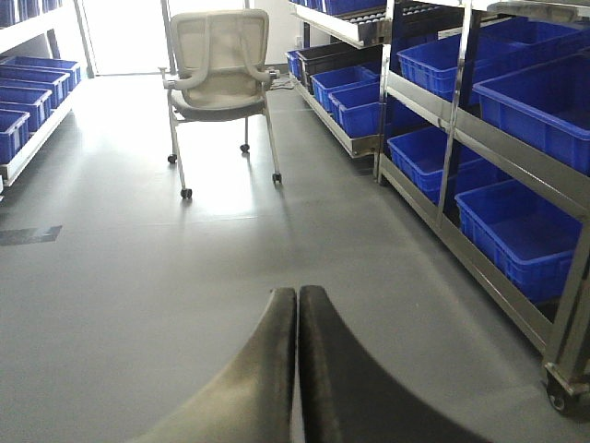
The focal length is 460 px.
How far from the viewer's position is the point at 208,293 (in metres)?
1.622

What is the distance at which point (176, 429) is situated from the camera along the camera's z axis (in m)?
0.060

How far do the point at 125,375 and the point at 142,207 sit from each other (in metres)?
1.067

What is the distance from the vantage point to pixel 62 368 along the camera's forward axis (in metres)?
1.340

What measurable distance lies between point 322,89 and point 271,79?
599 millimetres

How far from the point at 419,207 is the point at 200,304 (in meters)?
0.966

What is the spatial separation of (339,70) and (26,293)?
7.313ft

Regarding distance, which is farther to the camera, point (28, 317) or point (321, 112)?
point (321, 112)

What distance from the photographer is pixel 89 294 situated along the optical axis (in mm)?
1640

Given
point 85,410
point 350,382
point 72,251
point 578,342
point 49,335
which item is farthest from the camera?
point 72,251

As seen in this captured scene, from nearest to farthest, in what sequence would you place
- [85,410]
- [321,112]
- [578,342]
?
1. [578,342]
2. [85,410]
3. [321,112]

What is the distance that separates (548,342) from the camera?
1.176 m

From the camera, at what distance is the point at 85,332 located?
57.85 inches

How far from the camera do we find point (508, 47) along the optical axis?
5.101 feet

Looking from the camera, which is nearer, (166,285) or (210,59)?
(166,285)

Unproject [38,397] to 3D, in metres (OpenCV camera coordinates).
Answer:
(-0.697, 0.515, 1.252)

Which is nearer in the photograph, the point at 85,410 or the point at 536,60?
the point at 85,410

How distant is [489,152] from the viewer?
137.9 cm

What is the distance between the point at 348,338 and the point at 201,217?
2075 mm

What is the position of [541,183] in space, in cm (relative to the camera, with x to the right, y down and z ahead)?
(62.7, -6.3, 117.0)

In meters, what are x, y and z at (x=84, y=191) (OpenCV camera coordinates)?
(-1.099, -0.086, 2.404)

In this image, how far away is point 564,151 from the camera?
1.088 meters

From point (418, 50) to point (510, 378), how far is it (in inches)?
50.92
